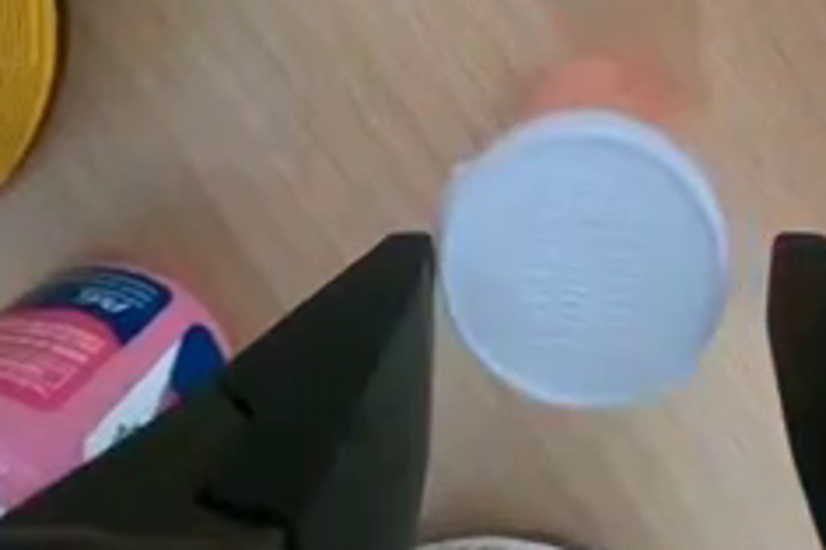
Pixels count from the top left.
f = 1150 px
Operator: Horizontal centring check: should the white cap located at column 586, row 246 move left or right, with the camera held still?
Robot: Left
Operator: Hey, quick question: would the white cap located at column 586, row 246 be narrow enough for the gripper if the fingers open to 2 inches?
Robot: Yes
